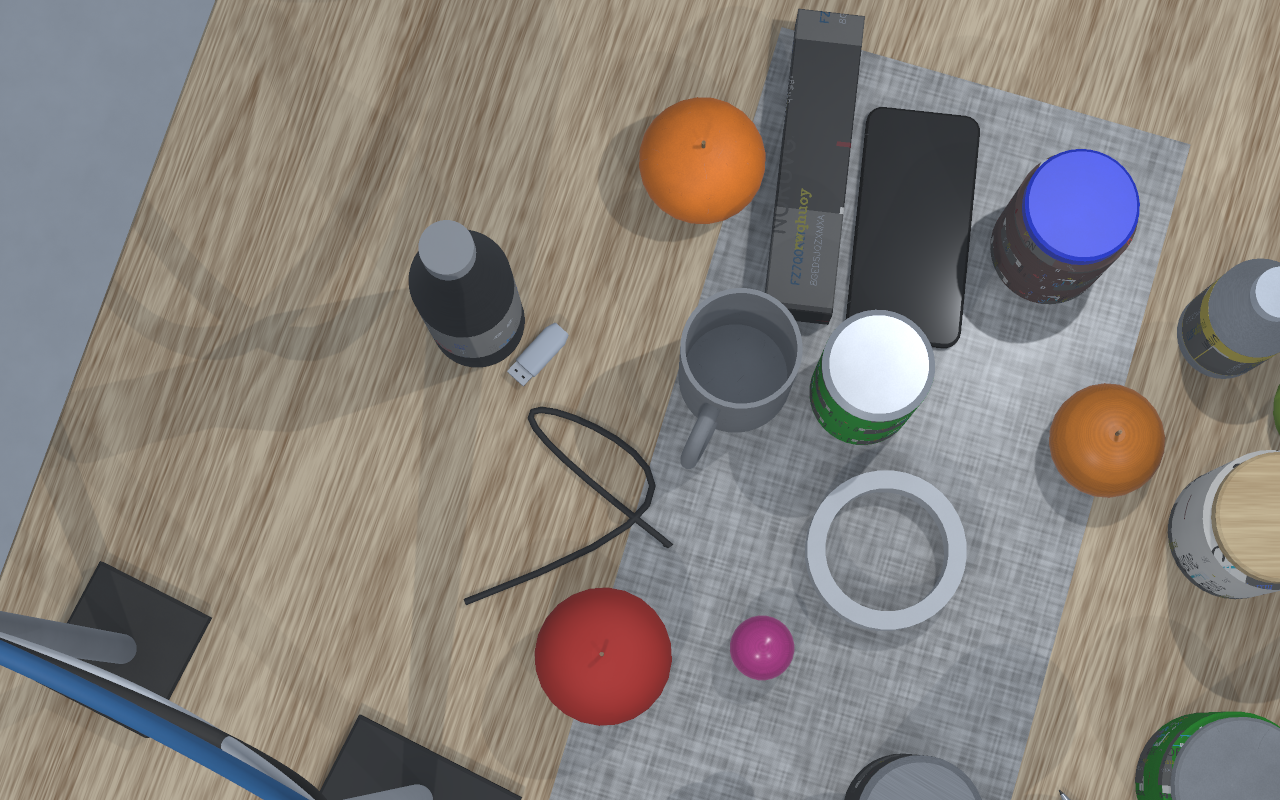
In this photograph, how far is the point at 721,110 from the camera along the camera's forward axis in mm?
1457

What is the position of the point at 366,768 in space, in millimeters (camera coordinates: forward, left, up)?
(1452, 168, -226)

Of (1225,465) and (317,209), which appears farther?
(317,209)

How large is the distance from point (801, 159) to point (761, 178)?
0.029 m

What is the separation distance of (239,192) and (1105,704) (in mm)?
636

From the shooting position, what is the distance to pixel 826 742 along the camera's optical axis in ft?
4.812

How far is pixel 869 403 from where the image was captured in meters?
1.373

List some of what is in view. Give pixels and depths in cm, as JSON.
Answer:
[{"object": "phone", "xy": [915, 219], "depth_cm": 150.4}, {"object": "bottle", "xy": [466, 295], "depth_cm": 133.2}]

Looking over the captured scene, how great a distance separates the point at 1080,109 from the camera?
4.996ft

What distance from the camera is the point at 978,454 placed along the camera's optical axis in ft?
4.892

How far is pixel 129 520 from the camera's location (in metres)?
1.490

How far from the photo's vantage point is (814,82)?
148.7 cm

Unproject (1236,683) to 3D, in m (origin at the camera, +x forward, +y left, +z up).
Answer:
(1.471, -0.371, -0.176)

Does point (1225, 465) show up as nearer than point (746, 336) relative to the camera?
Yes

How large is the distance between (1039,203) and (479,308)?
1.087 feet

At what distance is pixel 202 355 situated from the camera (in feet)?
4.934

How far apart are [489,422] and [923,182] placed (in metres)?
0.315
